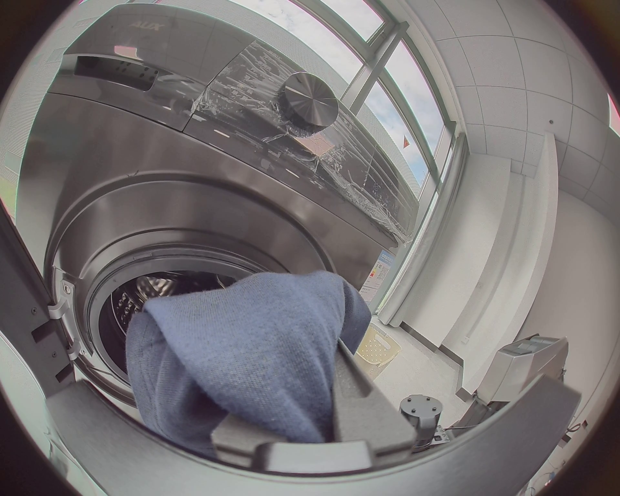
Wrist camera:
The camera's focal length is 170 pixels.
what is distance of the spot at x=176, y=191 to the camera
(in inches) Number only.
4.6
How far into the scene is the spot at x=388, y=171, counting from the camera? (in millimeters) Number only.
221
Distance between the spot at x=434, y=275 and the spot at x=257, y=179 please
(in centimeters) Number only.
242.5
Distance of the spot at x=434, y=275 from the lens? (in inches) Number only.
73.0
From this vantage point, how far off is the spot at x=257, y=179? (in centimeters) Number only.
14.2
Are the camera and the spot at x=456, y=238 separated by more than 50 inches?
Yes.
